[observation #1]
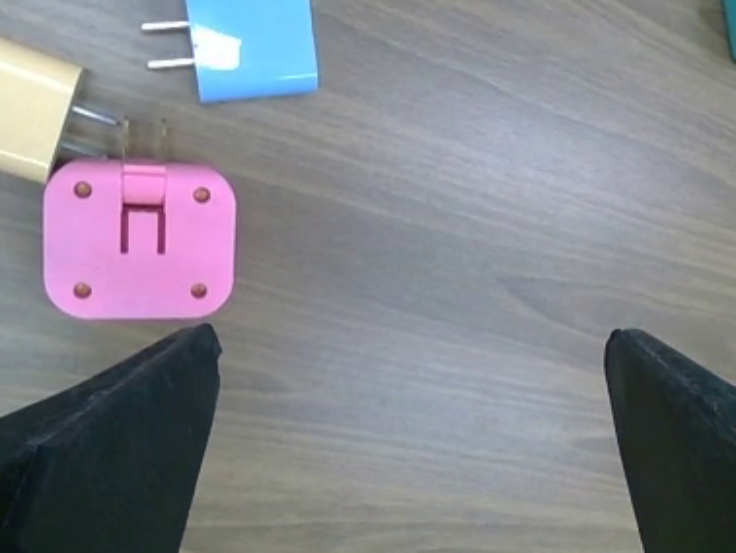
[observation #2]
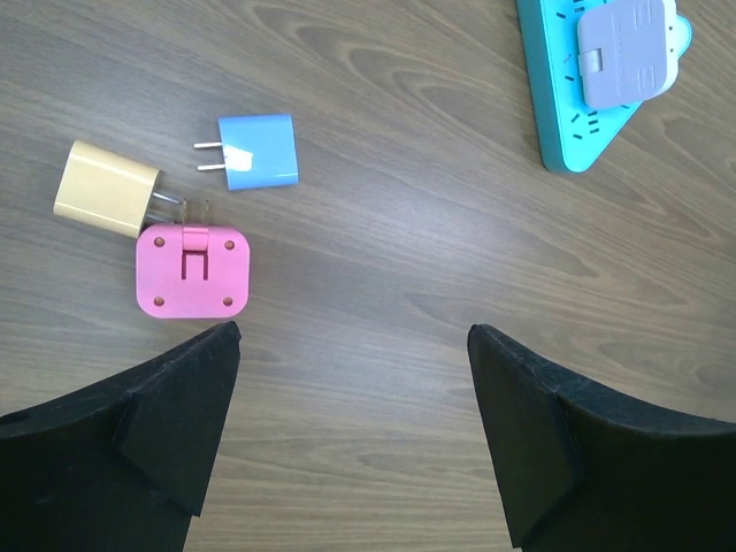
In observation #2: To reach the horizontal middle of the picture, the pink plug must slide right.
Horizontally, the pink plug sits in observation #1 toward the left.
